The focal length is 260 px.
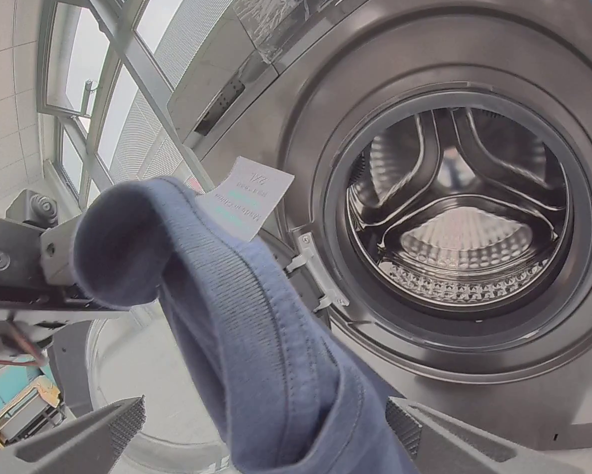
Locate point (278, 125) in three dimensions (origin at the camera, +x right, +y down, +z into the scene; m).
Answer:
(-0.020, -0.138, 0.311)

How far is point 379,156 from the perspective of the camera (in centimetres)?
56.3

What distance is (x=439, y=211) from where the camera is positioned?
0.535 meters

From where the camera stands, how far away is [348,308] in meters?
0.403

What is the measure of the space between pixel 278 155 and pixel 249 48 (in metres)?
0.134

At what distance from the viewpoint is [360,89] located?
250mm

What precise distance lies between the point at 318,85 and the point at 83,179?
3.545 meters

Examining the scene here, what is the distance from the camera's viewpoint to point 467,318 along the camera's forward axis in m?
0.346

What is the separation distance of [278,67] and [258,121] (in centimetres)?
7.3

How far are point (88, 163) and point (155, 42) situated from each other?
5.407 ft

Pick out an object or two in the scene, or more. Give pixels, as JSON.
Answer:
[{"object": "cloth", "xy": [277, 386]}]

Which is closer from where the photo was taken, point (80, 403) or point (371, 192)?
point (80, 403)

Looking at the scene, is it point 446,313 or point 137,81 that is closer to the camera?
point 446,313

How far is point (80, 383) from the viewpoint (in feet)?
0.868

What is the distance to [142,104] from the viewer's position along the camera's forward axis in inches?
57.95

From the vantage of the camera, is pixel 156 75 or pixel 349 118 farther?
pixel 156 75

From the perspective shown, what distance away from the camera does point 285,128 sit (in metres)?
0.309

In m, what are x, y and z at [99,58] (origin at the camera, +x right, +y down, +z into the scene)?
(-1.399, -1.404, 1.412)
